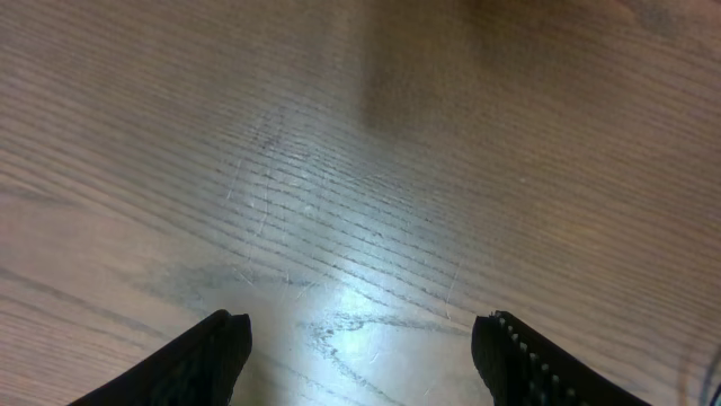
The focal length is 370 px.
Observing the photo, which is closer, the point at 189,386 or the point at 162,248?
the point at 189,386

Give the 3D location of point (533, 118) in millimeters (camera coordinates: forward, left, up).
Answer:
(181, -85, 42)

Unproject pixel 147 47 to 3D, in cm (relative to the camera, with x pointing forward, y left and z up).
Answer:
(18.0, 10.7, 7.8)

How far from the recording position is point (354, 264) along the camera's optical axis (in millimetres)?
213

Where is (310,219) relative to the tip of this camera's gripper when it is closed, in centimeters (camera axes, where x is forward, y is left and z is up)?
(11.0, 2.8, 2.5)

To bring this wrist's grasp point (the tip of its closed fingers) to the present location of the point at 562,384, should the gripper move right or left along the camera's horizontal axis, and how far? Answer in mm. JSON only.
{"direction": "right", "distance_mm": 35}

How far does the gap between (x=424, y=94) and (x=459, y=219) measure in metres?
0.069

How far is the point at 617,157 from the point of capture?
18.5 cm

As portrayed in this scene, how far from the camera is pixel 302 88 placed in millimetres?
183

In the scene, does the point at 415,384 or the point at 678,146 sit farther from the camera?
the point at 415,384

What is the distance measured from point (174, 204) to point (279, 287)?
77 mm

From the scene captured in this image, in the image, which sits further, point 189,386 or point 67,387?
point 67,387

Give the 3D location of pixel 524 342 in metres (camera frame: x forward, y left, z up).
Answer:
(0.077, -0.034, -0.029)

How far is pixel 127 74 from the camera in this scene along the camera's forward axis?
185 millimetres

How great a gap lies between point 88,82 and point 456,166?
0.643 ft

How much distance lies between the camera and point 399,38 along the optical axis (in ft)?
0.567

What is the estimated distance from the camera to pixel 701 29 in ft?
0.541

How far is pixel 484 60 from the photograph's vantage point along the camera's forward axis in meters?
0.174

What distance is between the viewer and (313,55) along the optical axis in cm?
17.8

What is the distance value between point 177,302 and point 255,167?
10.6 cm

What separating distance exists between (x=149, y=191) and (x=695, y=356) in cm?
33.9

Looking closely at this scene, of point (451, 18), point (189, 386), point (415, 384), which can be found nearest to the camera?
point (189, 386)

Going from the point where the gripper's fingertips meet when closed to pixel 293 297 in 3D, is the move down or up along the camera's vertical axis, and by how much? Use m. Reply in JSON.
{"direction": "down", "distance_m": 0.023}

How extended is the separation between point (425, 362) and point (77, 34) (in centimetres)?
26.6

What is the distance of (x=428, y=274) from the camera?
213 mm

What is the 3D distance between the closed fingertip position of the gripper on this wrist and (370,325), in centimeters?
13.8

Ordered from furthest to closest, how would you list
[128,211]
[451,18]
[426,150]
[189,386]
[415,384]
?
[415,384] > [128,211] > [426,150] > [451,18] > [189,386]
